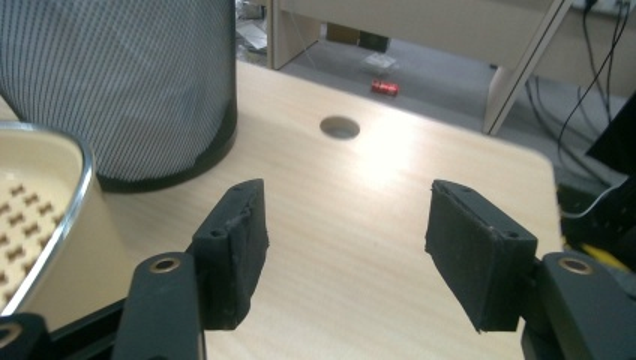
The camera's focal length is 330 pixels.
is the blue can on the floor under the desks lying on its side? the can is red, not blue
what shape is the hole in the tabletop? round
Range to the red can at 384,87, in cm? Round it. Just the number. 175
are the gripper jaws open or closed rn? The gripper jaws are open with nothing between them.
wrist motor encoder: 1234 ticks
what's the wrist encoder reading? 1234 ticks
